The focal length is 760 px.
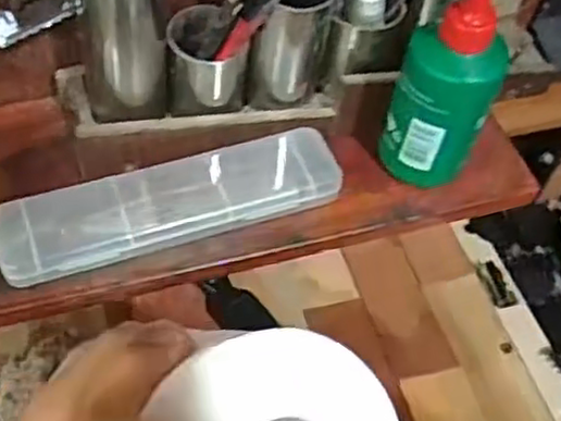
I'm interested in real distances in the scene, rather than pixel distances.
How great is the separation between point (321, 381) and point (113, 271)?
0.428 feet

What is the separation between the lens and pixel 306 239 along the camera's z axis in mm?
360

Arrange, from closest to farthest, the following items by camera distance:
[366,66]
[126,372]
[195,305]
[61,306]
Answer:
[126,372] < [61,306] < [366,66] < [195,305]

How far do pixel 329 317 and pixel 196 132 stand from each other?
0.164m

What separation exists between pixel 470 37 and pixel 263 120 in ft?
0.333

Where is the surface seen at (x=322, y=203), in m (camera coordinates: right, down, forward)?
(0.019, -0.003, 0.360)

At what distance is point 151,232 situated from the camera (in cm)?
33.5

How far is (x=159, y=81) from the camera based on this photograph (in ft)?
1.134

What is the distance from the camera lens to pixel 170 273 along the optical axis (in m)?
0.341

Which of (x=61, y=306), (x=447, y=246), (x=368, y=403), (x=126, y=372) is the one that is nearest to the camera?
(x=126, y=372)

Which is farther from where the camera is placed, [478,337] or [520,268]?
[520,268]

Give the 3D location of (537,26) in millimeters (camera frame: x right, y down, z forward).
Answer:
(150, -109, 470)

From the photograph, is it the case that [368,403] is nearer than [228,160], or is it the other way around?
[368,403]

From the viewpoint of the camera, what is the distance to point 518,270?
65.1 cm

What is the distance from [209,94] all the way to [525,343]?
0.359 metres

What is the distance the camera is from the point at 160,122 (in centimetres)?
35.0

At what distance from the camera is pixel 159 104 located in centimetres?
35.5

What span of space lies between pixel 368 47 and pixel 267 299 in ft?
0.569

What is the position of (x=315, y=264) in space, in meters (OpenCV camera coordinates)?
(0.021, 0.034, 0.485)

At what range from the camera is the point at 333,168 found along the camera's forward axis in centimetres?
36.2

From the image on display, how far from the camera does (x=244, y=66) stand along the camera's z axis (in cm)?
35.3

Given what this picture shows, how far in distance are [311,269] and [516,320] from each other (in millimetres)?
206
